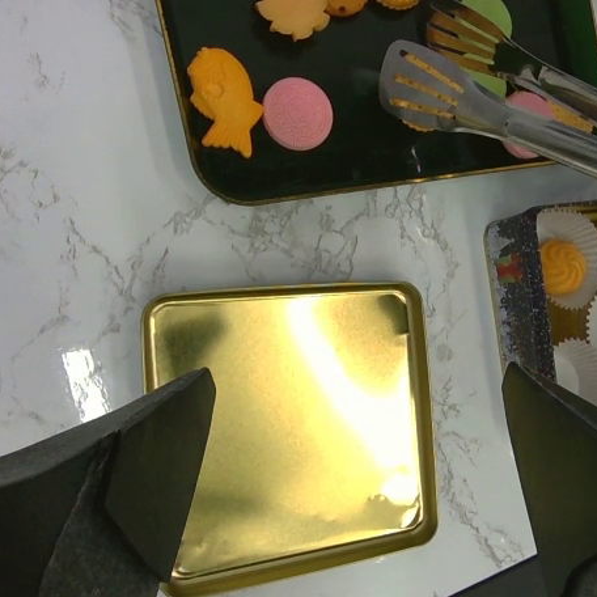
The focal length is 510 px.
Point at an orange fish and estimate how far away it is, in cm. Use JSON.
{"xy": [224, 97], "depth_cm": 29.5}
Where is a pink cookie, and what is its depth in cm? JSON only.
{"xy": [296, 105], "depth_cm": 31.7}
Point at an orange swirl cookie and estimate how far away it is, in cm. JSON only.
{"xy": [564, 262], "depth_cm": 36.9}
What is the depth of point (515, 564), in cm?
38.0
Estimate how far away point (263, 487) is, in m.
0.314
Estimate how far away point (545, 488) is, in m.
0.115
